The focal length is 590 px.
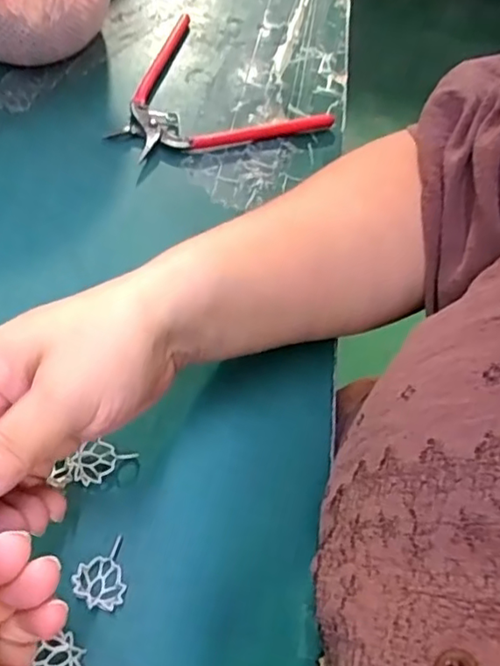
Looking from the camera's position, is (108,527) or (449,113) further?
(449,113)

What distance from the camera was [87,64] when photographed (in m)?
0.41

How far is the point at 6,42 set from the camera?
14.75 inches

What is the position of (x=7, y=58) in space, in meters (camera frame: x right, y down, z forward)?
(-0.167, -0.188, 0.391)

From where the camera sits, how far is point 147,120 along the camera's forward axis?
380 mm

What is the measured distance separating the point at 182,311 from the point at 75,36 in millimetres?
264

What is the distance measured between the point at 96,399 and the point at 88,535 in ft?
0.31

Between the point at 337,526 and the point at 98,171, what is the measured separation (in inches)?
10.42

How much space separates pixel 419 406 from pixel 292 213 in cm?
11.5

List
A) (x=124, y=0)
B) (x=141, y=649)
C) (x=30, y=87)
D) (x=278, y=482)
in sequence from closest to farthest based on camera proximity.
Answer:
(x=141, y=649), (x=278, y=482), (x=30, y=87), (x=124, y=0)

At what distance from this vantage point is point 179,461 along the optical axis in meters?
0.28

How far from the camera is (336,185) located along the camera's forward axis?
1.013 ft

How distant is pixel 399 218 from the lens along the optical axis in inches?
11.66

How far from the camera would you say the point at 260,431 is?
29.9 centimetres

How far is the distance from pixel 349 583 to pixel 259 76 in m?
0.35

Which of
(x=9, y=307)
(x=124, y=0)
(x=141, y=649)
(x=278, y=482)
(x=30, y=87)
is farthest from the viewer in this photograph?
(x=124, y=0)

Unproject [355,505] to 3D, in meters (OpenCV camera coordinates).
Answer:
(0.039, 0.065, 0.227)

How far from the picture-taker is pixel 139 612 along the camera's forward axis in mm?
251

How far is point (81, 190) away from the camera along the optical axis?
368mm

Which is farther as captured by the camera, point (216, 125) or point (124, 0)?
point (124, 0)

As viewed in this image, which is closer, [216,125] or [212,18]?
[216,125]

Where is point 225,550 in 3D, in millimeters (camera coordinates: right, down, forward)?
(-12, 100, 270)

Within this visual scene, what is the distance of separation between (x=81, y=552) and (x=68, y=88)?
305 mm
